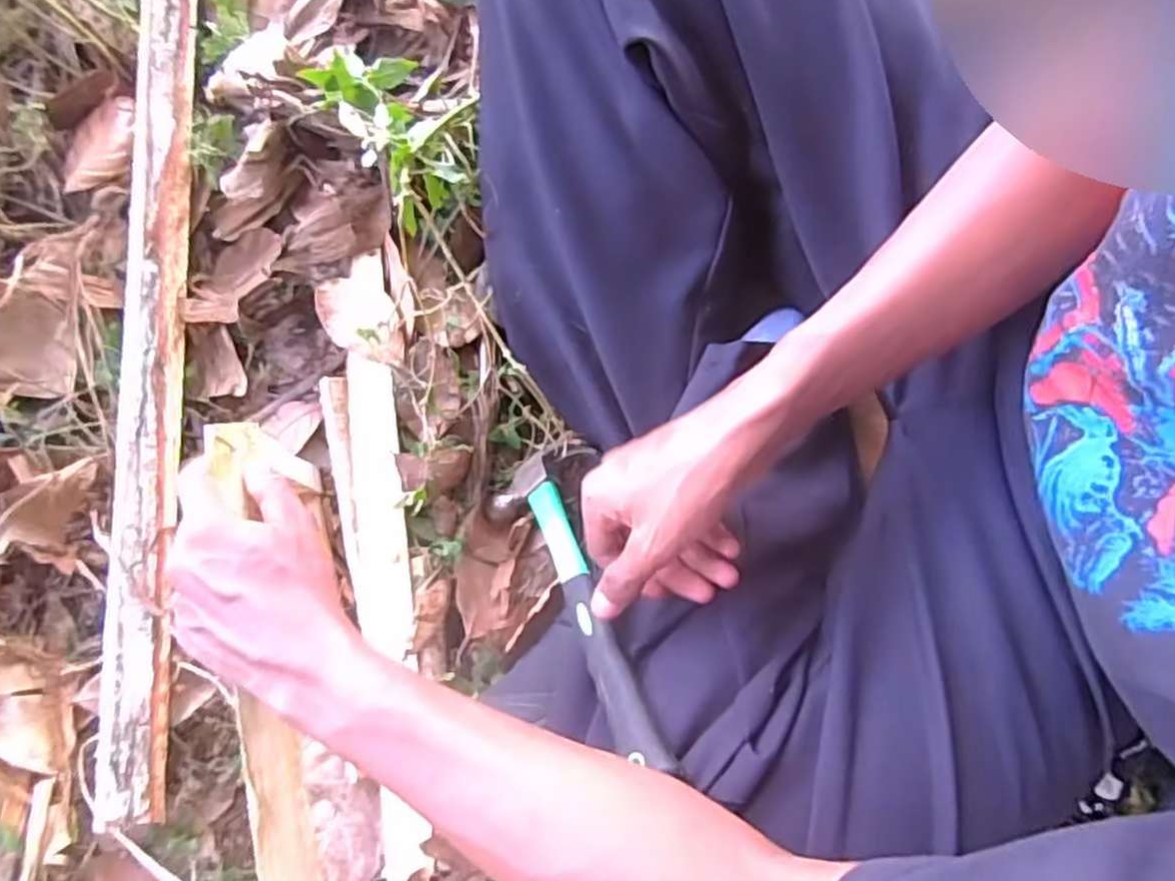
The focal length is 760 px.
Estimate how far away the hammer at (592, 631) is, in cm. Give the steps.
Opposite edges: (521, 463), (653, 771)
Actual size parallel to the image plane ~ 20.4 cm
Size in the image = sqrt((653 - 521)**2 + (771 - 463)**2) = 335 px
Distance from the camera = focal length * actual size / size in the image = 760 * 20.4 / 335 = 46.3 cm
